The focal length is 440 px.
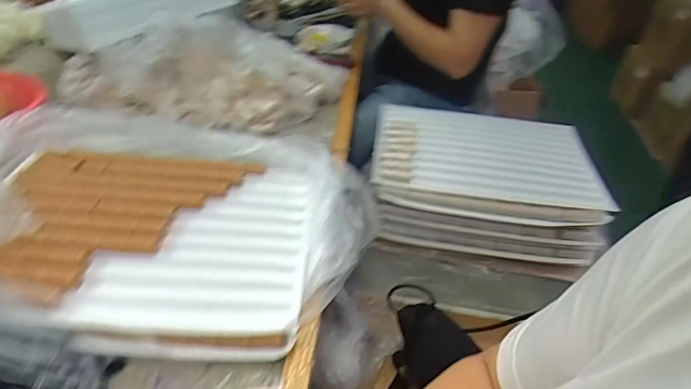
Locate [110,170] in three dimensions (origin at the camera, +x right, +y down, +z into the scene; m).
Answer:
(-0.350, -0.036, 0.657)

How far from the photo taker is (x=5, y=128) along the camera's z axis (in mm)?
626

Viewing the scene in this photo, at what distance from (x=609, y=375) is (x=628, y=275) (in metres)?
0.057

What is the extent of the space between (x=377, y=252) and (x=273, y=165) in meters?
0.346

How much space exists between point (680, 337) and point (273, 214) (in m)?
0.499

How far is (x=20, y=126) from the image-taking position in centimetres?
65.0

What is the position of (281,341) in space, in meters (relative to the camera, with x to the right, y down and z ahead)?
(-0.069, 0.158, 0.476)

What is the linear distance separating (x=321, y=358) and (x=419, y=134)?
512 millimetres

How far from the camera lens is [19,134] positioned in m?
0.650

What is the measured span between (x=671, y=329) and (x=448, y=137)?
0.807 metres

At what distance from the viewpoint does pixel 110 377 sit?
0.458 m

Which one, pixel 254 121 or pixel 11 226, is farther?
pixel 254 121

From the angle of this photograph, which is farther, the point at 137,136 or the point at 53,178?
the point at 137,136

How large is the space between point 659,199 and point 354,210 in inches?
68.64

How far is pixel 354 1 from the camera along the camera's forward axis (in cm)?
107.0

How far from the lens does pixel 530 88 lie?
5.850ft

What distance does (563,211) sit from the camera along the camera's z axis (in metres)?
0.838

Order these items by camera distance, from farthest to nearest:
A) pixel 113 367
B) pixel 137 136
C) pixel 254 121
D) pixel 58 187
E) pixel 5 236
1. pixel 254 121
2. pixel 137 136
3. pixel 58 187
4. pixel 5 236
5. pixel 113 367

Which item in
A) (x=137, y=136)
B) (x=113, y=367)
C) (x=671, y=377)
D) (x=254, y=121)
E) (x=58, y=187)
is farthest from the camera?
(x=254, y=121)

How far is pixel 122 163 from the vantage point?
2.172 feet

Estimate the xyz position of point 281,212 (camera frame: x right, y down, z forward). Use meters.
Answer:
(-0.091, 0.026, 0.635)

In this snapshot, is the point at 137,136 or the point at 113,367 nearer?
the point at 113,367

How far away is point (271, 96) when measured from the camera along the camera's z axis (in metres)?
0.892
